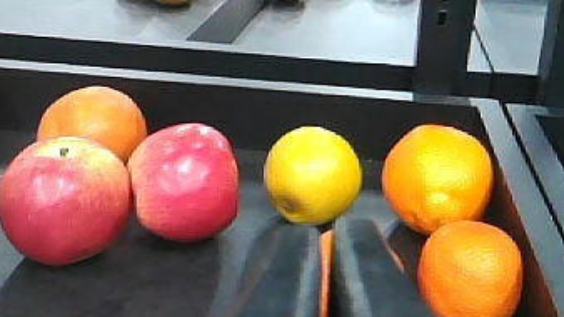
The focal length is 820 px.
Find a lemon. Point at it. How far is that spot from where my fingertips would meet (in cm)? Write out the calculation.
Where the fingertips would meet: pixel (324, 278), depth ≈ 12.0 cm
Lemon: pixel (314, 174), depth ≈ 67.8 cm
Forward = object depth - fingertip depth = 67.8 - 12.0 = 55.8 cm
Right of the fingertips ≈ -0.7 cm
Down from the fingertips ≈ 5.4 cm
Total distance = sqrt(forward^2 + right^2 + down^2) = sqrt(55.8^2 + (-0.7)^2 + 5.4^2) = 56.1 cm
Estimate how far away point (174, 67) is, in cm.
94.5
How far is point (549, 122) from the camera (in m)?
0.821
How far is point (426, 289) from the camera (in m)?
0.584
